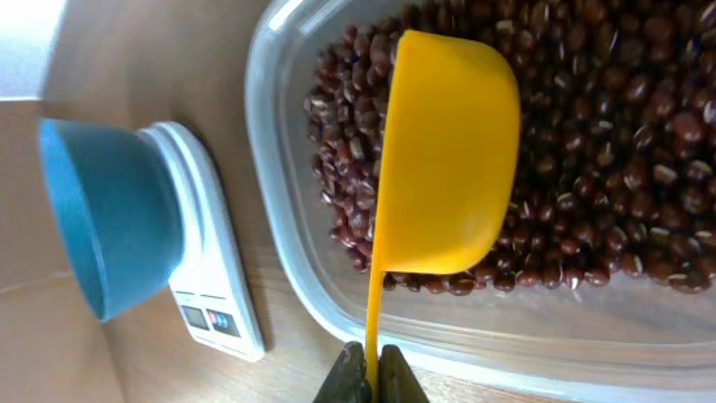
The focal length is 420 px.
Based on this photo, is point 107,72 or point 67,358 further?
point 67,358

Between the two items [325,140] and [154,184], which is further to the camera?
[154,184]

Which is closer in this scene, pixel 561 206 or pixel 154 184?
pixel 561 206

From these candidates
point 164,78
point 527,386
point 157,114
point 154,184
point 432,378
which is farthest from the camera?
point 157,114

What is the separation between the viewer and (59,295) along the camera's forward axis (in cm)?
100.8

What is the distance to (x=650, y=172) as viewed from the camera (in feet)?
0.338

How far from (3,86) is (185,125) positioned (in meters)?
0.783

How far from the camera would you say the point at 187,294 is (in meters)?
0.429

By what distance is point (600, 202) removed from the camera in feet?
0.365

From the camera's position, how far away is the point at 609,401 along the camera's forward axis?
81 mm

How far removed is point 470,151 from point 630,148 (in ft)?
0.151

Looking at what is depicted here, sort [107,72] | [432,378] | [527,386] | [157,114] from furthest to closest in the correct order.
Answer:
1. [107,72]
2. [157,114]
3. [432,378]
4. [527,386]

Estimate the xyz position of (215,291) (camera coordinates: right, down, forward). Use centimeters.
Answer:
(-12.2, 7.8, 37.0)

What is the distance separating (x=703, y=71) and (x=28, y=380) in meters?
1.258

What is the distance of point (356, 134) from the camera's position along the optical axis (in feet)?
0.488

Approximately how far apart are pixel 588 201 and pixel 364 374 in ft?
0.258

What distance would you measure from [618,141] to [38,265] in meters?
1.197

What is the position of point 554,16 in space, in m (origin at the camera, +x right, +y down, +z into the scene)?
(0.052, -0.049, 0.109)

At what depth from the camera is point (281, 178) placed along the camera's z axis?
0.162m

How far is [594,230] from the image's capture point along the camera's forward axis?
11.2 centimetres

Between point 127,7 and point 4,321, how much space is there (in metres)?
0.847

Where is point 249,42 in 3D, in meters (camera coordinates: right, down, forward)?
(-0.073, -0.108, 0.293)

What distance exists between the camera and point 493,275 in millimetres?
132
